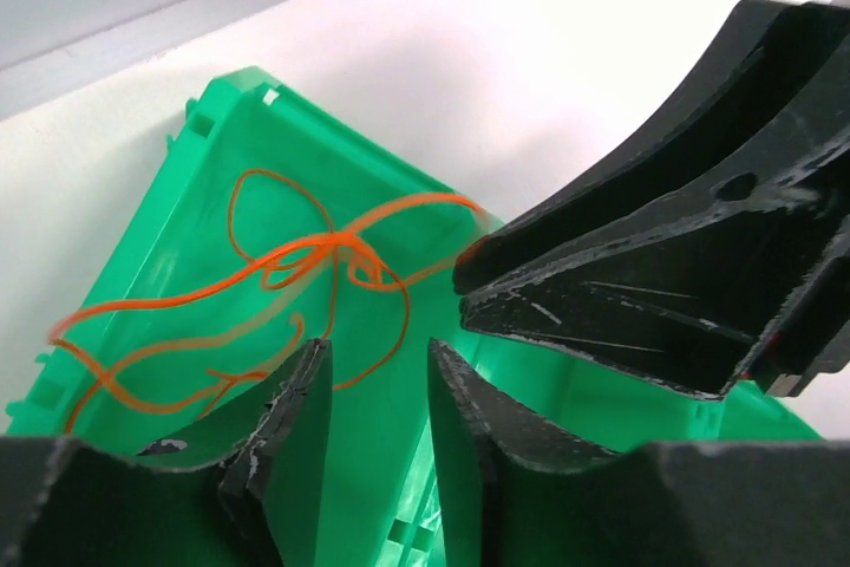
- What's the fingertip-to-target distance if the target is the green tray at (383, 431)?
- 6.0 cm
